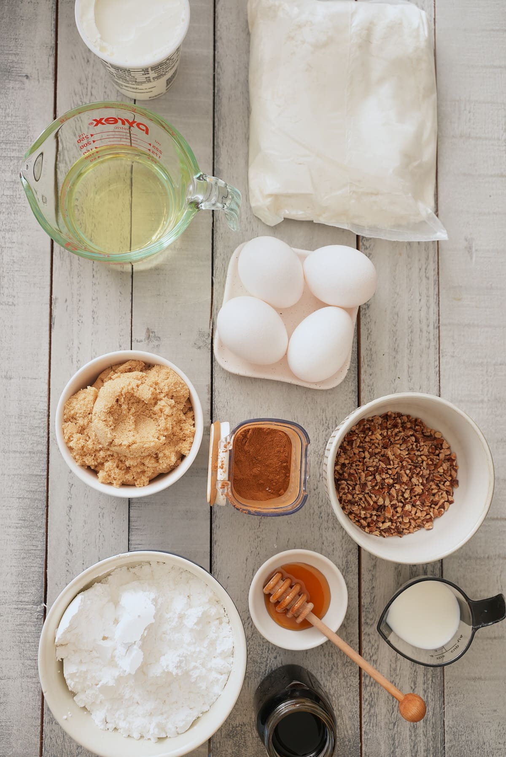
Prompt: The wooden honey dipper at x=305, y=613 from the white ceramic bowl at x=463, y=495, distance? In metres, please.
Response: 0.154 m

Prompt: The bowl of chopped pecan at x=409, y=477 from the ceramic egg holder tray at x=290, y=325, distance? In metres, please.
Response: 0.155 m

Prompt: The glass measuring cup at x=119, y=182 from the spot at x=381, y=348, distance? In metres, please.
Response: 0.261 m

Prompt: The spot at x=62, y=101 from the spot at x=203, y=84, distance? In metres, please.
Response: 0.120 m

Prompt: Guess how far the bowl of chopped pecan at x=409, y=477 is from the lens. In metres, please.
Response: 0.556 m

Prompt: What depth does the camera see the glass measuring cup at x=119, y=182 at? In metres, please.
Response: 0.578 m

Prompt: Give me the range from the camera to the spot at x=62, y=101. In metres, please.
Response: 0.590 m

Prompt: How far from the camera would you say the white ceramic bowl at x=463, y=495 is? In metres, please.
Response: 0.541 m

